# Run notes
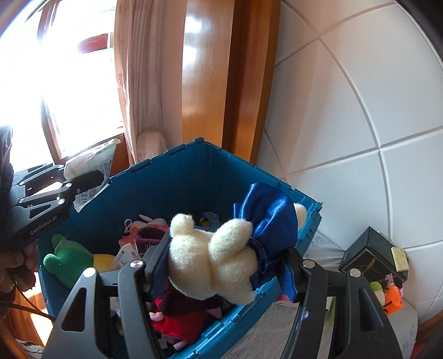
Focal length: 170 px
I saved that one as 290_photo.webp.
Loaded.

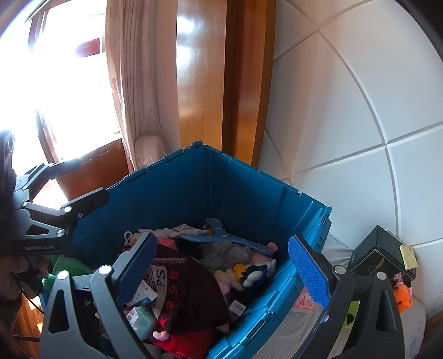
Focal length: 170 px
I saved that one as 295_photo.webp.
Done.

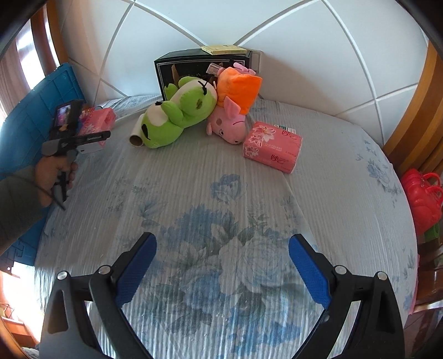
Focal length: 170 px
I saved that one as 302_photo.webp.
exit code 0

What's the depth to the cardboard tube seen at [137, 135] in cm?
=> 39.3
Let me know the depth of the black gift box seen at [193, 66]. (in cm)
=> 38.2
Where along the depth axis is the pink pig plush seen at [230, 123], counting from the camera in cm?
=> 37.5
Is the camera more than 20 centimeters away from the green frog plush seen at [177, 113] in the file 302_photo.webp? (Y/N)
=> Y
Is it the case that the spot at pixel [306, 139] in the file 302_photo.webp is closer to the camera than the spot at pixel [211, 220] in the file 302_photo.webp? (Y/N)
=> N
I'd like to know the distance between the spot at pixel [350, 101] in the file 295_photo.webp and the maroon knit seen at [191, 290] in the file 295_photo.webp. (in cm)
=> 63.3
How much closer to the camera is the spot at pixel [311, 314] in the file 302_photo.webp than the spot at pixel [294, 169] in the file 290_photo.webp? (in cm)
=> 45.7
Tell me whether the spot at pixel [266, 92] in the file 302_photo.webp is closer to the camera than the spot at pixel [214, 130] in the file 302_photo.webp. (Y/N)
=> N
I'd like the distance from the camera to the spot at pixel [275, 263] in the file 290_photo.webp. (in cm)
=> 8.8
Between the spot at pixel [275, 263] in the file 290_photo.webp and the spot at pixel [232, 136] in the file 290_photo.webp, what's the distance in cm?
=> 65.7
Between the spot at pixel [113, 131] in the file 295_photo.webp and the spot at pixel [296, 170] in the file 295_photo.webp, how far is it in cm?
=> 146.9
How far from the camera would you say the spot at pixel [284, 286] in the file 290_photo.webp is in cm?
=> 7.4
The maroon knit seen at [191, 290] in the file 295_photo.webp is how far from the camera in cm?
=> 24.0
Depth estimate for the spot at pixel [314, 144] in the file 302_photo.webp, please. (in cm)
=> 41.7
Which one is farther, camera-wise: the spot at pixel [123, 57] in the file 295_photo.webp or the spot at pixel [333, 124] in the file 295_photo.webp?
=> spot at pixel [123, 57] in the file 295_photo.webp
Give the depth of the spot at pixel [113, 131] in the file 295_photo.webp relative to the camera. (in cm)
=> 124.4
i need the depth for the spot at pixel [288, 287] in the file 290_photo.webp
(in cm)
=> 6.9
